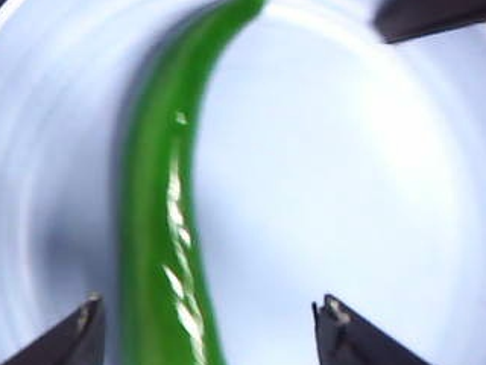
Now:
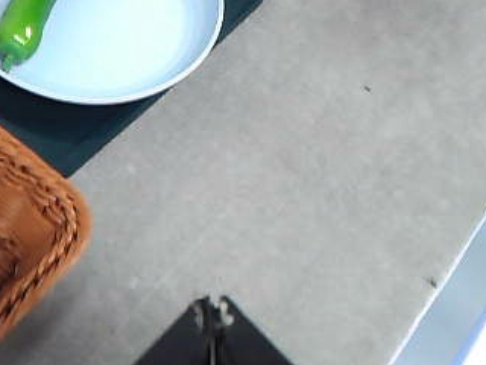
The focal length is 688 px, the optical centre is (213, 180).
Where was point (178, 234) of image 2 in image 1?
hidden
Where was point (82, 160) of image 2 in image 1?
hidden
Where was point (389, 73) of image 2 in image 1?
out of view
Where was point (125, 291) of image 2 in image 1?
hidden
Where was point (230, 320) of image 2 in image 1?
on the gripper
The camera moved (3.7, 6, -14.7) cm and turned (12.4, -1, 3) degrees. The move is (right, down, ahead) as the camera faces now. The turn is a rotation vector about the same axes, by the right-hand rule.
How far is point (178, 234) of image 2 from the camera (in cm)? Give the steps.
In image 1: hidden, so can't triangulate
Depth ~ 46.2 cm
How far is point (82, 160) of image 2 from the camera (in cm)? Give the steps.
In image 1: hidden, so can't triangulate
Depth ~ 47.2 cm
